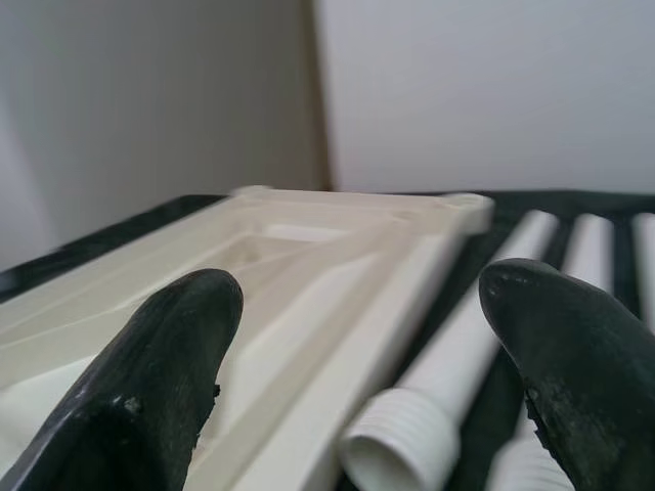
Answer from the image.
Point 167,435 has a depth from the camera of 64 mm.
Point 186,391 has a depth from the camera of 71 mm.
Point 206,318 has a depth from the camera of 81 mm.
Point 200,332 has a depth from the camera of 77 mm.
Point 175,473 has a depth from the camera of 68 mm.
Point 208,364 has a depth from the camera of 80 mm.
